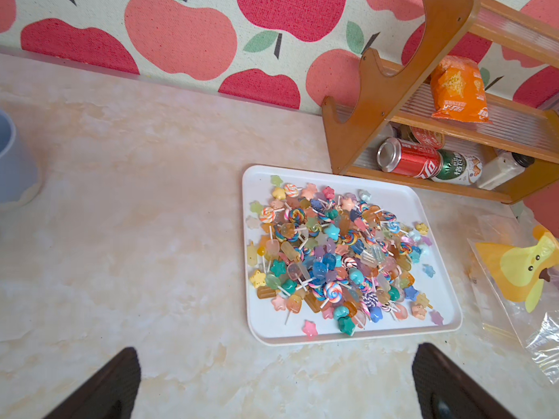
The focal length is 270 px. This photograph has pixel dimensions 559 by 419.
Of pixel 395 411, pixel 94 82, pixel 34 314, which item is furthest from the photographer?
pixel 94 82

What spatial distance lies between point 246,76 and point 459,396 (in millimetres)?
570

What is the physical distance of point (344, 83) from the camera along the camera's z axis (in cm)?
59.0

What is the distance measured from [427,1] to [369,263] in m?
0.34

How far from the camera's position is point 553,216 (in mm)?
685

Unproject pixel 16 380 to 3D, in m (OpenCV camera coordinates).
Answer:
(-0.263, 0.160, 0.266)

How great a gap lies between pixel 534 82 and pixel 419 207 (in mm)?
423

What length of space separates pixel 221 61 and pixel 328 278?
42.1cm

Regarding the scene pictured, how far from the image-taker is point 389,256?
0.45m

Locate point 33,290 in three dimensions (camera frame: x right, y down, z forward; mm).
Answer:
(-279, 86, 301)

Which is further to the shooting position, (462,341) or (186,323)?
(462,341)

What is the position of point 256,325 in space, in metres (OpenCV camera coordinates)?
(-0.032, 0.145, 0.363)

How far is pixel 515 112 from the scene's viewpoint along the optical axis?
58.4 centimetres

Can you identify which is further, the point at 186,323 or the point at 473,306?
the point at 473,306

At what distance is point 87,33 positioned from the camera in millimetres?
446

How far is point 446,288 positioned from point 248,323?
1.221 feet

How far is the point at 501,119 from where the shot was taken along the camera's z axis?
0.55 meters

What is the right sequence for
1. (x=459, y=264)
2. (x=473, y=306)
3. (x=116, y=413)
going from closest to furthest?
(x=116, y=413), (x=473, y=306), (x=459, y=264)

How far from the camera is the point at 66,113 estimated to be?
0.41 meters

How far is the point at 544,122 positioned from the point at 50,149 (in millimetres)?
950

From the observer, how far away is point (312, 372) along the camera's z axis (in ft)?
1.19

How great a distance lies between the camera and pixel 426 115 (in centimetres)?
46.3
